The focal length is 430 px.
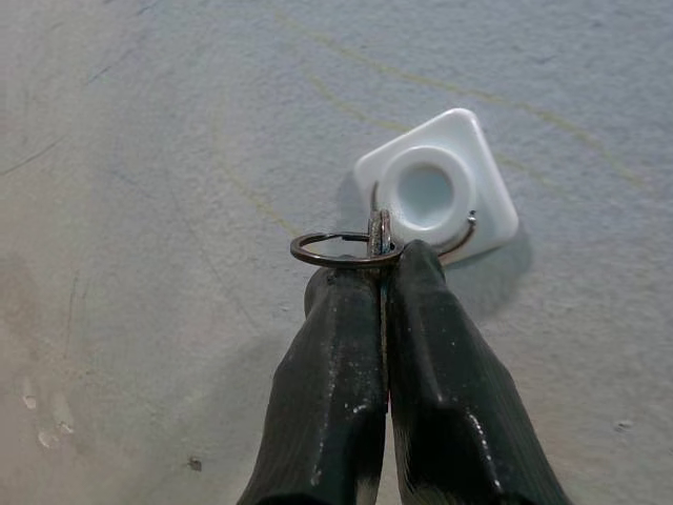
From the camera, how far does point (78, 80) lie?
211 millimetres

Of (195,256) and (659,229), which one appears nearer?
(659,229)

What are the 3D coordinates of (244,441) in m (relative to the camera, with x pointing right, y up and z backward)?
(-0.038, -0.085, -0.180)

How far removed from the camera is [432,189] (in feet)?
0.38

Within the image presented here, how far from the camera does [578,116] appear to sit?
105 mm

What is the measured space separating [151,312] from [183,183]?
0.219 ft

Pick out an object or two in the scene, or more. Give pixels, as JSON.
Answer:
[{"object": "metal key ring", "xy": [345, 248]}]

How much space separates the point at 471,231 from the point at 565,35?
54mm

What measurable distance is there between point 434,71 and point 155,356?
177mm

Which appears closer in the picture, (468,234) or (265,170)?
(468,234)

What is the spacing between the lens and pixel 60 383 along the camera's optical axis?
0.26 m

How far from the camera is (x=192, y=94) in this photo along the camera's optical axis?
0.17 metres

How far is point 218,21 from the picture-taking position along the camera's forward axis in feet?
0.52

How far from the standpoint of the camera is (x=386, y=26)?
0.13 m

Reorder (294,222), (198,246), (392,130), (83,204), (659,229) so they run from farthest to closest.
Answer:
(83,204)
(198,246)
(294,222)
(392,130)
(659,229)

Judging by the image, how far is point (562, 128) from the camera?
4.21 inches

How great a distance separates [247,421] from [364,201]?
0.11 meters

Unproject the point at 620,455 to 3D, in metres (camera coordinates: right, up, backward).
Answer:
(0.075, -0.055, -0.109)
